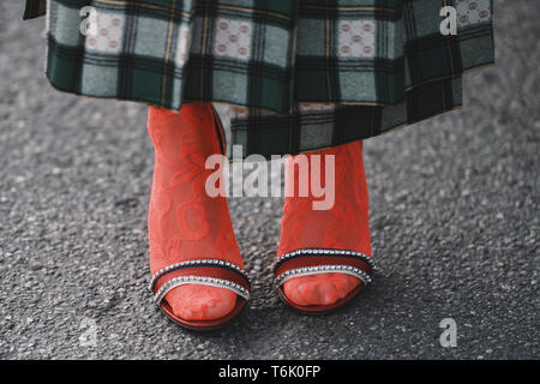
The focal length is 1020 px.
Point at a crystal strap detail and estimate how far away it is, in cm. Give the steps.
Pixel: (196, 265)
Endpoints: (154, 274), (243, 269)
Size in the image = √((243 - 154)² + (274 - 269)²) = 89 px
True size ≈ 8.2 cm
Distance = focal length × true size / size in the image = 1020 × 8.2 / 89 = 94.0 cm
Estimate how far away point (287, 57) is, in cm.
82.2
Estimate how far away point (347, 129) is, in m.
0.874
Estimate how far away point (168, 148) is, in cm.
94.6
